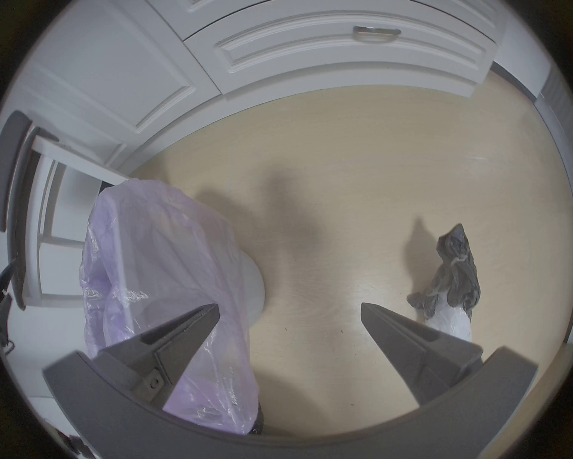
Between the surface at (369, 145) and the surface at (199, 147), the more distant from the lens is the surface at (199, 147).
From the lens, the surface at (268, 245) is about 0.297 m away.
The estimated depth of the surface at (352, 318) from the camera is 0.233 m.
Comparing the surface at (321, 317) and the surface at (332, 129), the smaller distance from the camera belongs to the surface at (321, 317).
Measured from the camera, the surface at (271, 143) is 0.340 m away.
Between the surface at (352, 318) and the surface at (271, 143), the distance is 0.403 m.
